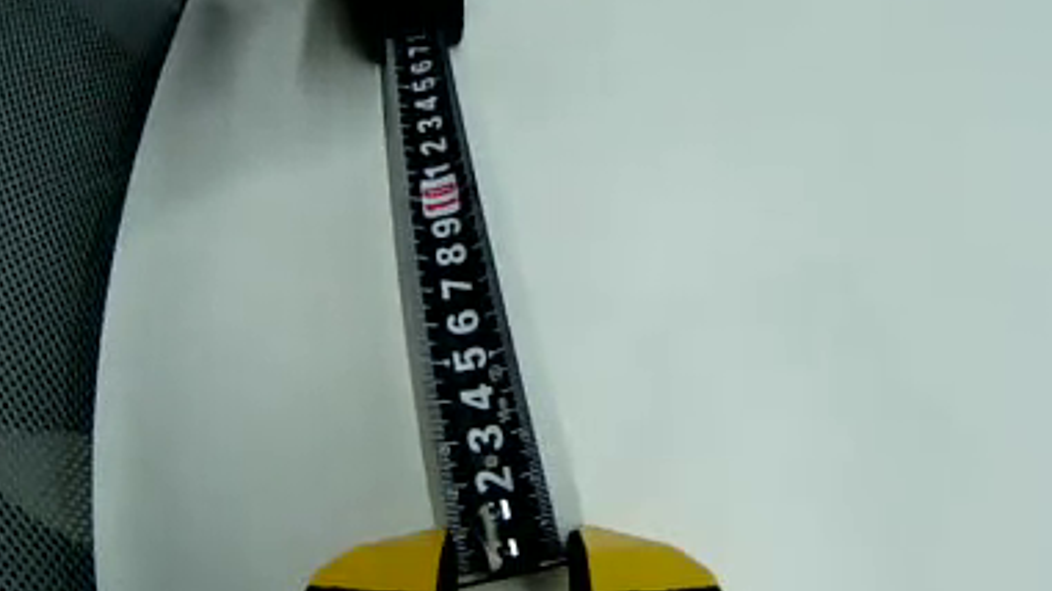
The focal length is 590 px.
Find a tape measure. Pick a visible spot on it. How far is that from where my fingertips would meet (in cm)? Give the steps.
Where the fingertips would meet: at (533, 524), depth ≈ 12.5 cm
Tape measure: at (481, 443), depth ≈ 12.8 cm
Ahead = object depth - fingertip depth = 12.8 - 12.5 = 0.3 cm
Right of the fingertips ≈ -1.2 cm
Down from the fingertips ≈ -2.0 cm
Straight-line distance = √(ahead² + right² + down²) = √(0.3² + (-1.2)² + (-2.0)²) = 2.4 cm
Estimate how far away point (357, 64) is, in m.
0.217
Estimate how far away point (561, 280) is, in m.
0.161
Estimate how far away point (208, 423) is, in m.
0.146
